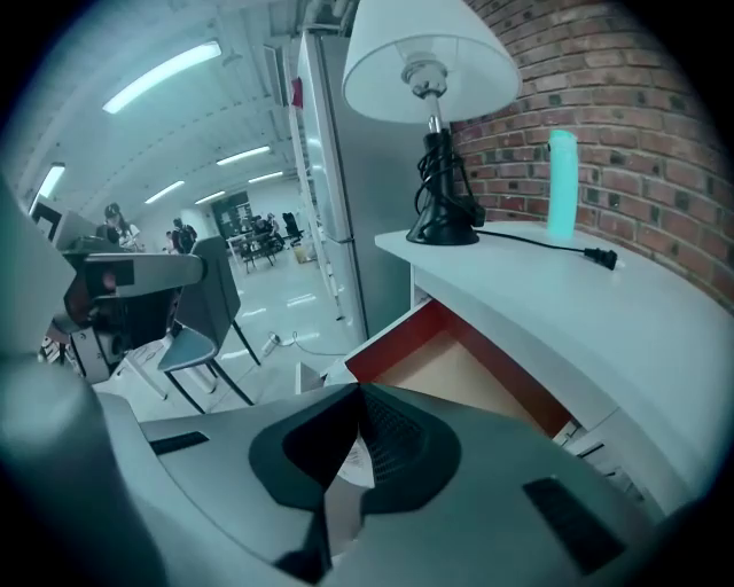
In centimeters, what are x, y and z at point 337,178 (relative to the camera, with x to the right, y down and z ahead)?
(-8.3, -37.6, 48.8)

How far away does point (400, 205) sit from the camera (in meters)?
0.595

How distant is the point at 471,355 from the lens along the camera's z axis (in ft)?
0.956

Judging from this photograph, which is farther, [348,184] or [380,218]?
[380,218]

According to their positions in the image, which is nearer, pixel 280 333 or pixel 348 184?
pixel 348 184

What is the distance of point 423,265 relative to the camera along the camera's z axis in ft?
0.521

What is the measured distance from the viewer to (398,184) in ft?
1.826

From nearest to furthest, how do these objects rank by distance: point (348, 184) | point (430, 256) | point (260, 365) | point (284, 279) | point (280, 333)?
1. point (430, 256)
2. point (348, 184)
3. point (260, 365)
4. point (280, 333)
5. point (284, 279)

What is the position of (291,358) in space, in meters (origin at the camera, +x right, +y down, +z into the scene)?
(-0.451, 0.395, 1.008)

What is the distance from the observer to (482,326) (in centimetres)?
17.3

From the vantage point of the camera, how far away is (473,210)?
172 mm

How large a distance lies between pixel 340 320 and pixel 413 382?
41.39 inches

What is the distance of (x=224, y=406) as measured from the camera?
2.305 ft

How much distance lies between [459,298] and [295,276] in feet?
7.877

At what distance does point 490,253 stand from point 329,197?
0.520m

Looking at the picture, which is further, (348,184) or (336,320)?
(336,320)

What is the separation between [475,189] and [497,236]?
0.609 meters

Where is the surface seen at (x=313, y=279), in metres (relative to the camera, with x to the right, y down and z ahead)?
(-0.632, -0.208, 2.132)

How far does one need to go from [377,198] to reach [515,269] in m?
0.548

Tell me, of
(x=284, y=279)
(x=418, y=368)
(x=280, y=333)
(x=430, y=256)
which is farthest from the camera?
(x=284, y=279)

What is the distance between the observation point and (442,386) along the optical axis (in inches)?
10.71

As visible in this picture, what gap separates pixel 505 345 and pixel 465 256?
102mm

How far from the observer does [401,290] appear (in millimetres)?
766
